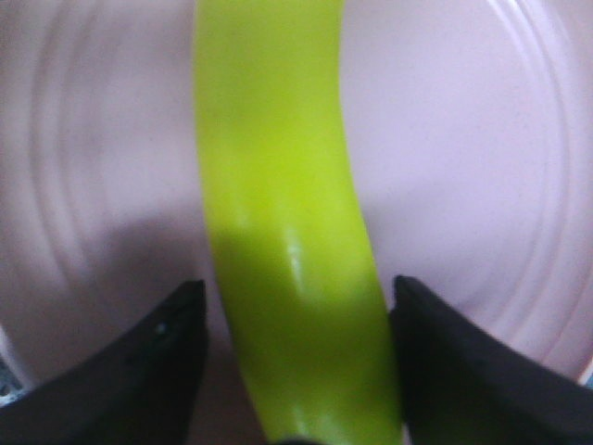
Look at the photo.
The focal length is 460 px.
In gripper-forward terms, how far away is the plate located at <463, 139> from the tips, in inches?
about 2.0 in
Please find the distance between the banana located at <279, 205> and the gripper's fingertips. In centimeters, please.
about 4.0 cm
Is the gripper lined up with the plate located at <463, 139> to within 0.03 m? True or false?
false
